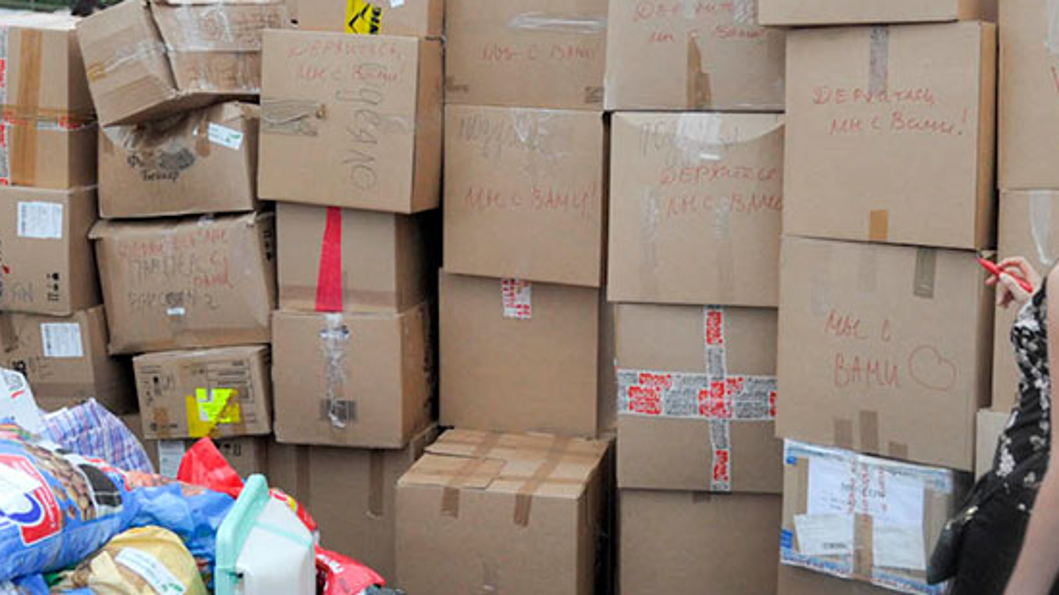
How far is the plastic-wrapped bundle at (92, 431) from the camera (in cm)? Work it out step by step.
Endpoints: (42, 421), (150, 459)
Real size ≈ 31.7 cm
Size in the image = sqrt((150 - 42)^2 + (459 - 421)^2) = 114 px
Focal length ≈ 1180 px
Distance = focal length * real size / size in the image = 1180 * 31.7 / 114 = 328.1 cm
